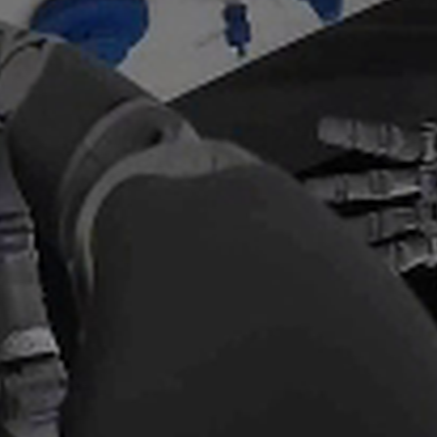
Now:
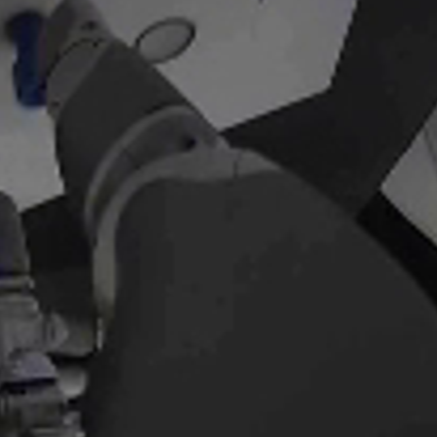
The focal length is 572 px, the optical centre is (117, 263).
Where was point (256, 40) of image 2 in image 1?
out of view
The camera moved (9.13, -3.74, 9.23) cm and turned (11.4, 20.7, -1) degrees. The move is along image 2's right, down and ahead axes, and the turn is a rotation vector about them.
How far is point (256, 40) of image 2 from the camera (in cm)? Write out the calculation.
In image 1: out of view, so can't triangulate
Depth by eye ≈ 20.3 cm
